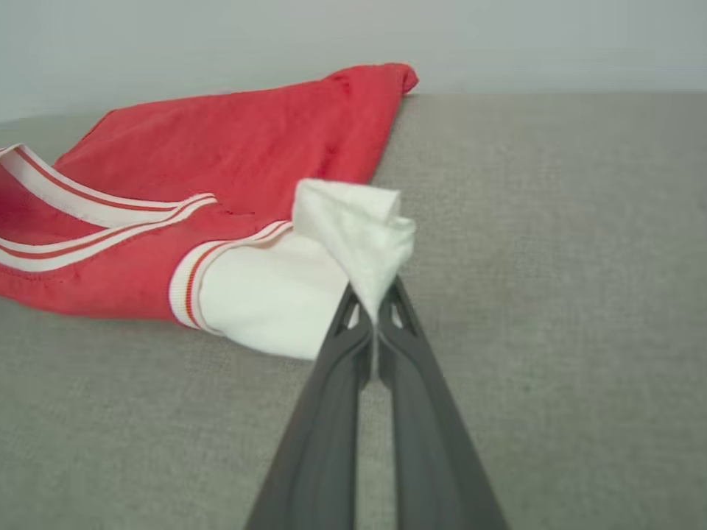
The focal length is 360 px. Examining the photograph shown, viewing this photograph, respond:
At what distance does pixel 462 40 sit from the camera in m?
0.435

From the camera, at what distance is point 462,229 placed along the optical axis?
0.231 meters

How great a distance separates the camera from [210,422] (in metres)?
0.191

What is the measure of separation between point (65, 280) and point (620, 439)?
0.304 meters

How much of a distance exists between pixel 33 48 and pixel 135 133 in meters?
0.401

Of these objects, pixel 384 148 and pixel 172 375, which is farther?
pixel 384 148

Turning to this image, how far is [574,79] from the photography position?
1.468 feet

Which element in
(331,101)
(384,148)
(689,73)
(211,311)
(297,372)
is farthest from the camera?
(689,73)

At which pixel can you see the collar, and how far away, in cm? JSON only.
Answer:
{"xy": [71, 213], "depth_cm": 27.4}

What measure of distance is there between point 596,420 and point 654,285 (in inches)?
3.51

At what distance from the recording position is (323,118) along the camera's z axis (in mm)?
327

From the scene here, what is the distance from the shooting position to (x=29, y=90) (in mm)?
613

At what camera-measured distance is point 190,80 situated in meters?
0.546

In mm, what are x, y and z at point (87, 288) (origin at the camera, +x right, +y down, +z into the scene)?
(-149, 13, 205)

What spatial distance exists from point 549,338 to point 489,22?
0.406m

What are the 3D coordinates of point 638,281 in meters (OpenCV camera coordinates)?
(0.164, 0.010, 0.195)

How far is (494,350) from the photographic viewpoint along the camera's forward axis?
0.186 metres

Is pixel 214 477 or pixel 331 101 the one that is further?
pixel 331 101
